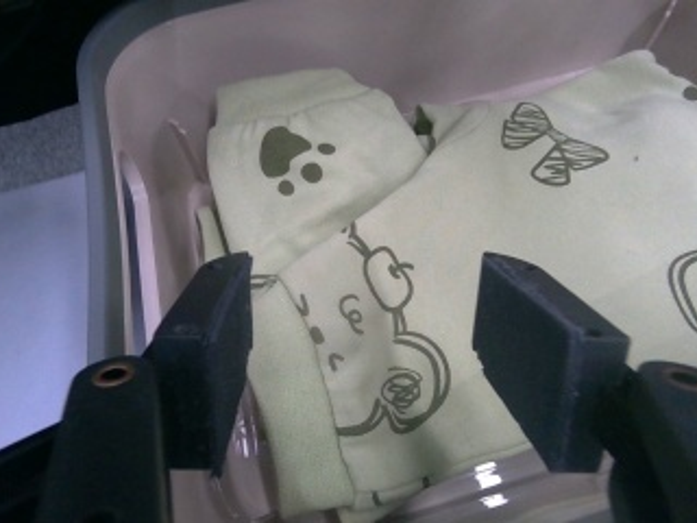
Which lies at the greater depth: pixel column 532, row 116 or pixel column 364, row 419? pixel column 532, row 116
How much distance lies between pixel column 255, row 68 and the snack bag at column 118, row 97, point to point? not in frame
Not the pixel distance, the real one: how far is the garment at column 534, row 197 from pixel column 103, row 297? 15.7 centimetres
Give the depth of pixel column 11, row 229 relative to the camera. 22.1 centimetres
